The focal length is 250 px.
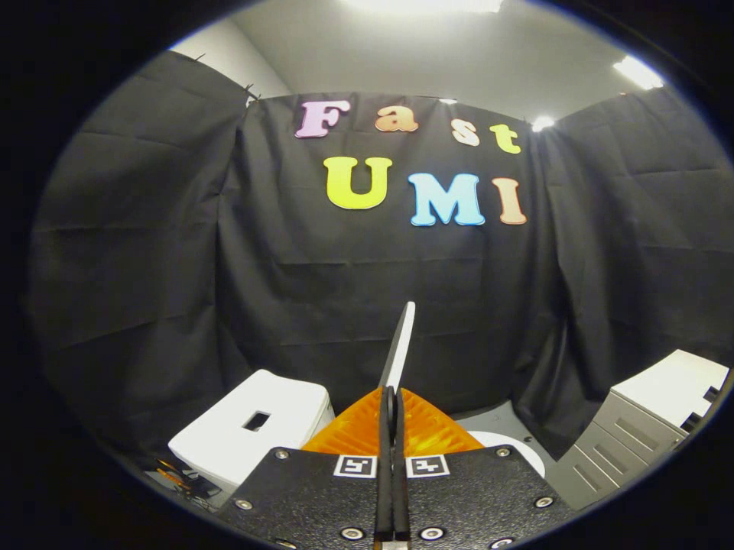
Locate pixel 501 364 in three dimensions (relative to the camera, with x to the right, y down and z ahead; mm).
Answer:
(679, 528, 1068)

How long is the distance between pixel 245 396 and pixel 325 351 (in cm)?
65.5

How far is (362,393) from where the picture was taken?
1.02 metres

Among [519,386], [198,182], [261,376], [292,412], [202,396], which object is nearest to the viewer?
[292,412]

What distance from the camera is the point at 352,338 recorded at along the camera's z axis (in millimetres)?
1032

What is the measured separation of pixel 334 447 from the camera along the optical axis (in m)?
0.08

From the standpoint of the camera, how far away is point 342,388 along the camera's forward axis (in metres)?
1.01

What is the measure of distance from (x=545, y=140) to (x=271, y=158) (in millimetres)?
1611

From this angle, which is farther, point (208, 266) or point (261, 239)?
point (261, 239)

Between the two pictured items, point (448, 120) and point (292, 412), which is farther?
point (448, 120)

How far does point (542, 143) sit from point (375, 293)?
1.50 m

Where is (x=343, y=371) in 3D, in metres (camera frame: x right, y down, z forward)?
(-0.112, 0.481, 1.019)

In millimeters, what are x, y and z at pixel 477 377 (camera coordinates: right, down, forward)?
(531, 581, 1047)

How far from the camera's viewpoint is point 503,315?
1.07 m

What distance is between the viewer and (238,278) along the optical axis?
3.094ft

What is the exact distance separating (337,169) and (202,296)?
0.85m

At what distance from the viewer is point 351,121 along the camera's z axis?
1.10m

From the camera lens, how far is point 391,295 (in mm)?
1053

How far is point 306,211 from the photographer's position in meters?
1.05

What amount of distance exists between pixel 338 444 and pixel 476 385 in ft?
4.07

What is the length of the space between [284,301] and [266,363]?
1.089 feet

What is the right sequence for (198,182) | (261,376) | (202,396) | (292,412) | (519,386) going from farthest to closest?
(519,386) > (198,182) > (202,396) > (261,376) > (292,412)

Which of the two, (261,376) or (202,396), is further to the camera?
(202,396)
